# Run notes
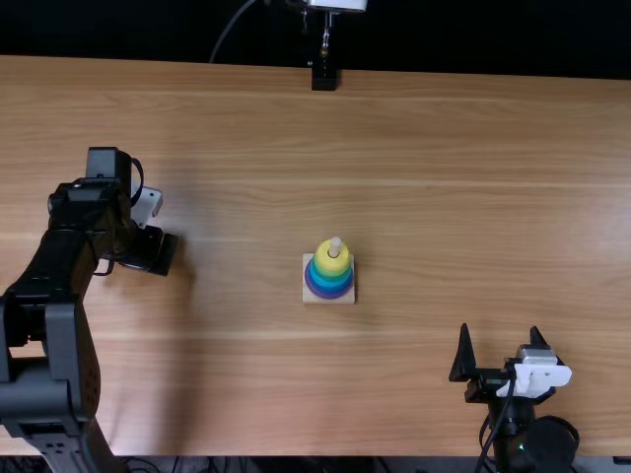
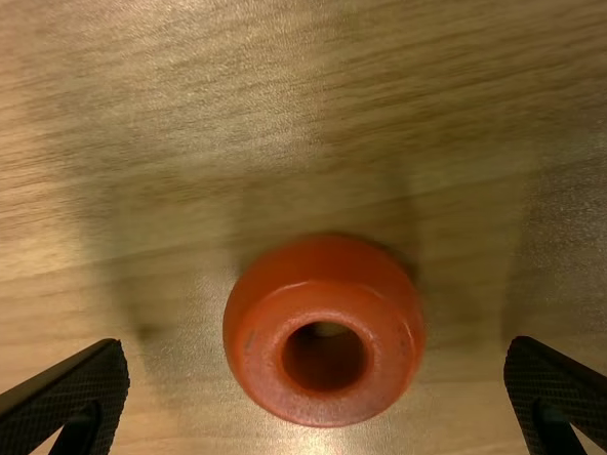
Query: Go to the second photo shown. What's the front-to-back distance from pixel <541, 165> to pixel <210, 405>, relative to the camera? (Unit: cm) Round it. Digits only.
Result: 3
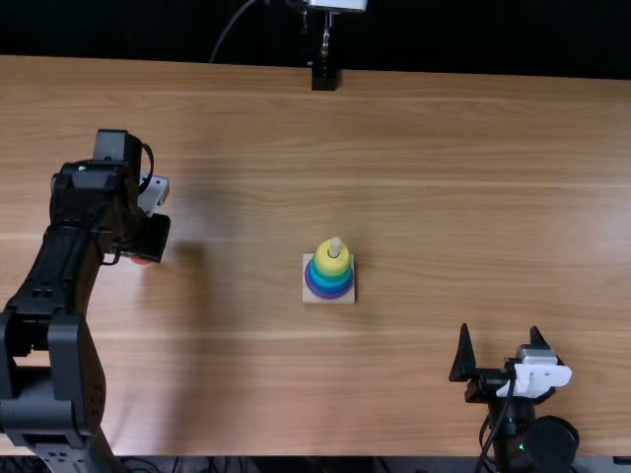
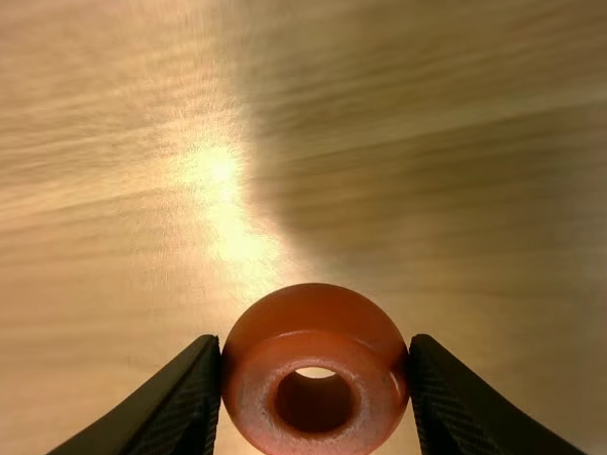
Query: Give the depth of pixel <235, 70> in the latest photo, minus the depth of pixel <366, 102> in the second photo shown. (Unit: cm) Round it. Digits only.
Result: 3
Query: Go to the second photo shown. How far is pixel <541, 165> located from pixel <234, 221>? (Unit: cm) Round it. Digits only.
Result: 7
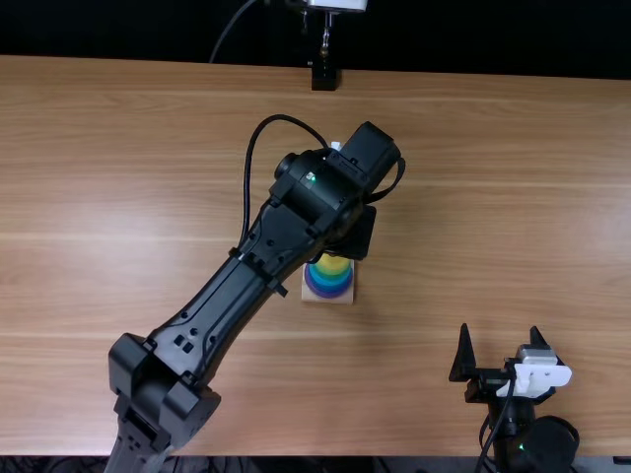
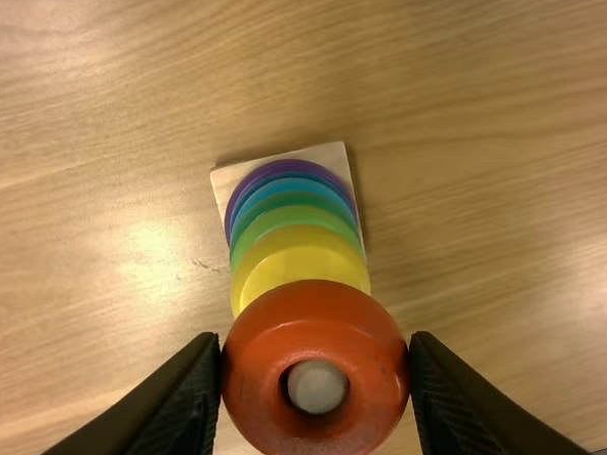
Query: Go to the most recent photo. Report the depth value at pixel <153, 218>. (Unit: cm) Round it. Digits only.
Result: 26
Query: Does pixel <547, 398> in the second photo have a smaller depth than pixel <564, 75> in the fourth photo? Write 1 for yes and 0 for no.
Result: 1
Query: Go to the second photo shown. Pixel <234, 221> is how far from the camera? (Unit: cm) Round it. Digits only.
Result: 9
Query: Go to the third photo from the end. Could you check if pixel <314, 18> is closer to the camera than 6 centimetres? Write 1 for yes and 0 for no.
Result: 0
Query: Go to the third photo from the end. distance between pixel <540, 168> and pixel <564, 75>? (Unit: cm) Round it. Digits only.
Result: 3
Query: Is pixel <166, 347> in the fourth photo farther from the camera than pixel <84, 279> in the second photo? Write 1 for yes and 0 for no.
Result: 1
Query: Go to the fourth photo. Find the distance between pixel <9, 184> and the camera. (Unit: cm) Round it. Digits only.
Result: 13
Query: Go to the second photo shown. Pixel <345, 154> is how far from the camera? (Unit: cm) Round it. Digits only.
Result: 8
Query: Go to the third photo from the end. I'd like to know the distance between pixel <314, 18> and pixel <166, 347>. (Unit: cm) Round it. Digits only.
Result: 13
